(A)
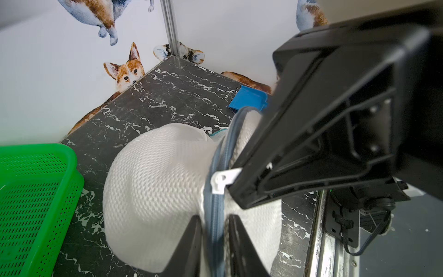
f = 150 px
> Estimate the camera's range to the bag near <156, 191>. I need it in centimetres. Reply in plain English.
Relative to the camera, the bag near <156, 191> sits at a depth of 10.0 cm.
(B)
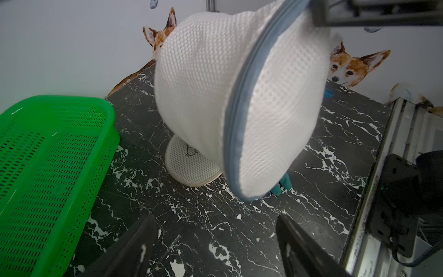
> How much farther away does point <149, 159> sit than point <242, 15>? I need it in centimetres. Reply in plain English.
The depth of point <149, 159> exceeds that of point <242, 15> by 27.8 cm.
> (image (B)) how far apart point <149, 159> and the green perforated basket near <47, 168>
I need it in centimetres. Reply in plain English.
The vector from point <149, 159> to the green perforated basket near <47, 168> has a length of 25.2 cm.
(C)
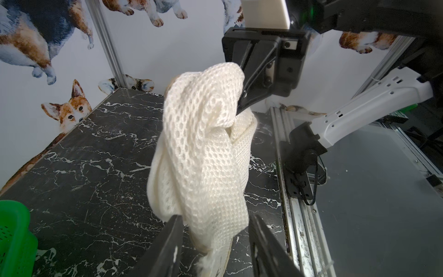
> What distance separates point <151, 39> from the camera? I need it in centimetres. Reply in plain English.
From the lens, point <151, 39> is about 62.2 cm away.
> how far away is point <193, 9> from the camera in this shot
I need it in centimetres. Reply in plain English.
Measured from the camera, point <193, 9> is 53.5 cm away.
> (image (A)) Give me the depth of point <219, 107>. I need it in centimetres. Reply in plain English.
In camera coordinates, point <219, 107> has a depth of 56.3 cm.
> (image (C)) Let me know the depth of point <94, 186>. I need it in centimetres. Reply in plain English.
The estimated depth of point <94, 186> from the camera is 41.6 cm.
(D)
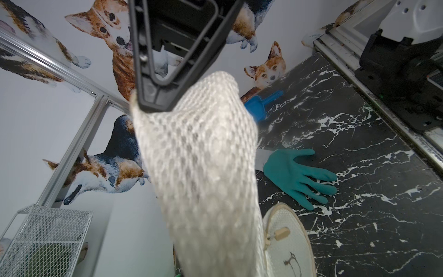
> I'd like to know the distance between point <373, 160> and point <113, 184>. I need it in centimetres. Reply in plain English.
Straight-line distance, point <373, 160> to point <113, 184>: 74.2 cm.
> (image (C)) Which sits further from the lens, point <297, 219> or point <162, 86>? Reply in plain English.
Of point <162, 86> and point <297, 219>, the one farther from the camera is point <162, 86>.
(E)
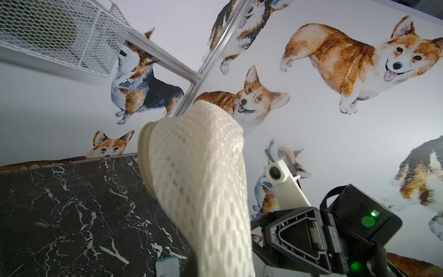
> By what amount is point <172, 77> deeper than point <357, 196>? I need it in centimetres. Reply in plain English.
Along the optical axis, point <172, 77> is offset behind point <357, 196> by 37.7 cm.
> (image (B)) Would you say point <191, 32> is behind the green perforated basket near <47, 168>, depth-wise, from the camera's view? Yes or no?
no
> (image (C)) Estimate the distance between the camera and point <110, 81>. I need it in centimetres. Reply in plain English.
The range from the camera to point <110, 81> is 70.4 cm.
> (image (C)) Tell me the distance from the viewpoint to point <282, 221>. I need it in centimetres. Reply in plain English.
Along the camera's viewing axis, point <282, 221> is 40.3 cm out.
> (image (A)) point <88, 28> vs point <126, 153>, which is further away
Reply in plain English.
From the camera's viewpoint, the farther of point <88, 28> and point <126, 153> is point <88, 28>.
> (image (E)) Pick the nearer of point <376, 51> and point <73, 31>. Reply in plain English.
Checking point <376, 51> against point <73, 31>, the one with less depth is point <73, 31>.
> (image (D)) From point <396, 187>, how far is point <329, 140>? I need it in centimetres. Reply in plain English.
The estimated distance from point <329, 140> to point <396, 187> is 14.2 cm.
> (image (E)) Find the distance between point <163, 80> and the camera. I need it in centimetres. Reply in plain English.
The z-distance from the camera to point <163, 80> is 60.3 cm.
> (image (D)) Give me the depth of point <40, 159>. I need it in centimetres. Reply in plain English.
The photo places point <40, 159> at a depth of 43.0 cm.
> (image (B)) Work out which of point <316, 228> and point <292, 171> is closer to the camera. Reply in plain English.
Of point <292, 171> and point <316, 228>, the one nearer the lens is point <316, 228>.
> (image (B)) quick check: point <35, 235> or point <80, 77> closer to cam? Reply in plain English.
Weighing point <35, 235> against point <80, 77> for camera distance, the nearer is point <35, 235>.
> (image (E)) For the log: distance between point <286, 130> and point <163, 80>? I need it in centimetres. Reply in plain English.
Point <286, 130> and point <163, 80> sit about 51.3 cm from each other.
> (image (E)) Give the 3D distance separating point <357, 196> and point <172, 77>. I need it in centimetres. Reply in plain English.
The distance of point <357, 196> from point <172, 77> is about 63.7 cm.
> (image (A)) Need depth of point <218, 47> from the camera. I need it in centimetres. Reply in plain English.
The camera is separated from point <218, 47> by 65.1 cm.
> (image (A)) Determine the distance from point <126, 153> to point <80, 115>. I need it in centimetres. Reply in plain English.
From point <126, 153> to point <80, 115> it is 53.4 cm.
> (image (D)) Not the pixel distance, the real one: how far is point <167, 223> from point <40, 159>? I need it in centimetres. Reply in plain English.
The real-world distance between point <167, 223> and point <40, 159> is approximately 60.0 cm.
